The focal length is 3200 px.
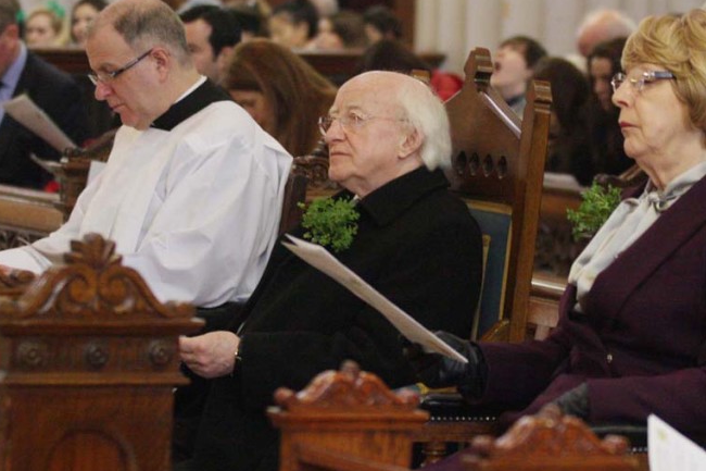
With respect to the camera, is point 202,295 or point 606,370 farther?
point 202,295

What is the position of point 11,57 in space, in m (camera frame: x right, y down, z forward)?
(-1.43, -0.75, 13.39)

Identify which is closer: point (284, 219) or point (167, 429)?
point (167, 429)

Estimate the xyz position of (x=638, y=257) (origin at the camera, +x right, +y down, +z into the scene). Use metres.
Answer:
(0.49, 0.04, 5.48)

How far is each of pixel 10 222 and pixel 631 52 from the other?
5.47m

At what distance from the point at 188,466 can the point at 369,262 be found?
1.87 feet

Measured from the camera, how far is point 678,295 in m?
5.39

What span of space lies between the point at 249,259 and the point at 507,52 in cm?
711

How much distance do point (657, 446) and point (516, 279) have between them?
8.03ft

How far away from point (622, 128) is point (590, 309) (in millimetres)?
327

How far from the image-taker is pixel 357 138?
6.59m

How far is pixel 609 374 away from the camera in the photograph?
5.55m

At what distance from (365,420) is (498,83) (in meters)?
9.88

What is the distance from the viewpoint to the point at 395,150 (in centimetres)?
659

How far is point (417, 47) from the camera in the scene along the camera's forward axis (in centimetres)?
2058

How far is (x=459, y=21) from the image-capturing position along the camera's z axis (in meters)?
19.9

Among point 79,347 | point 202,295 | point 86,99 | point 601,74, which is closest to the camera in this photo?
point 79,347

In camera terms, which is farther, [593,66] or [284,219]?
[593,66]

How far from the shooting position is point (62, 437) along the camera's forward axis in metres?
4.89

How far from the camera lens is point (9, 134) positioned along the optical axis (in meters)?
12.9

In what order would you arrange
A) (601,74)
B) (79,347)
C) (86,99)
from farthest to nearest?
(86,99)
(601,74)
(79,347)

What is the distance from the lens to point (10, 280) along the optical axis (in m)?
5.68

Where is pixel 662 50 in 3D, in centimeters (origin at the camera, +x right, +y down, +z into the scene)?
(54, -32, 554)
